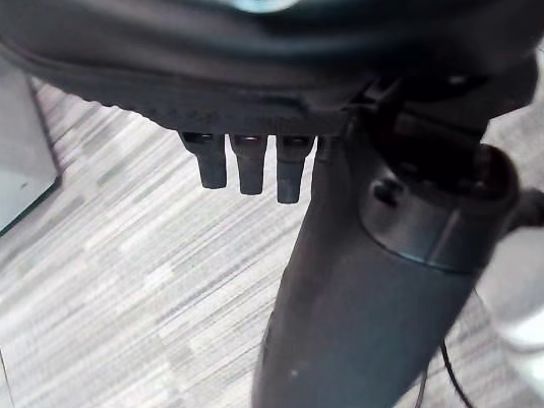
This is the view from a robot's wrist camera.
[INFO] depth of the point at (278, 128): 7.7 centimetres
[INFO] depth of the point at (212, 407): 64.7 centimetres
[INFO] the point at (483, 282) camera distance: 24.0 centimetres
